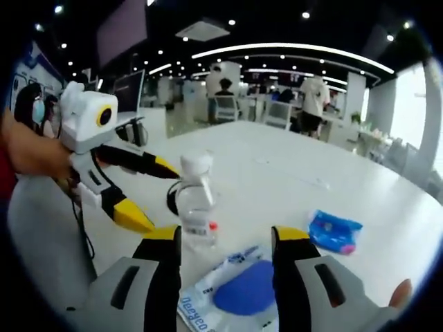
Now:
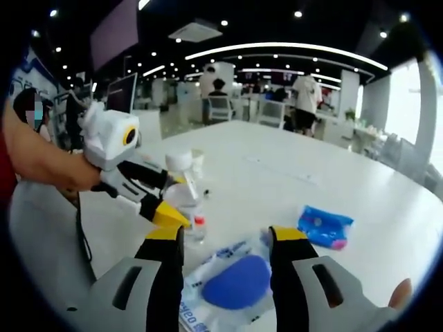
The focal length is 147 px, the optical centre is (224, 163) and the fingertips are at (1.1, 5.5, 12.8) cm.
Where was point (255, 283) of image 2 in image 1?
[266, 288]
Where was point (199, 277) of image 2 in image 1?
[209, 283]
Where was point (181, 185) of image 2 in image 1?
[195, 188]
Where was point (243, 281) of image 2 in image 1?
[256, 287]
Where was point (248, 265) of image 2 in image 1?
[260, 270]
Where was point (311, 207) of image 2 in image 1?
[323, 212]
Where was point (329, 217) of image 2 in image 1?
[339, 222]
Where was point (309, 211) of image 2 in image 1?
[320, 216]
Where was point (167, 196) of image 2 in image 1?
[180, 199]
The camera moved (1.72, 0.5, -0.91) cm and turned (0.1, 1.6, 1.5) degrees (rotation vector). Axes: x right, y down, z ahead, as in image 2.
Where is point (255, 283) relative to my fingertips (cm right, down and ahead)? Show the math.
Same point in image 1: (266, 288)
Lens distortion: too large to triangulate
Estimated depth ≈ 15.5 cm
Right of the camera ≈ 4.4 cm
Down from the camera ≈ 17.2 cm
Offset = (right, down, depth) - fingertips = (4.4, 17.2, 15.5) - (1.1, 5.5, 12.8) = (3.3, 11.7, 2.7) cm
Between the fingers? no
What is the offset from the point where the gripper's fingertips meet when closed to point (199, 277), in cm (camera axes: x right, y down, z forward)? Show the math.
Same point in image 1: (209, 283)
Lens distortion: too large to triangulate
Estimated depth ≈ 16.9 cm
Right of the camera ≈ -3.8 cm
Down from the camera ≈ 17.1 cm
Offset = (right, down, depth) - fingertips = (-3.8, 17.1, 16.9) - (1.1, 5.5, 12.8) = (-4.9, 11.6, 4.1) cm
Between the fingers? no
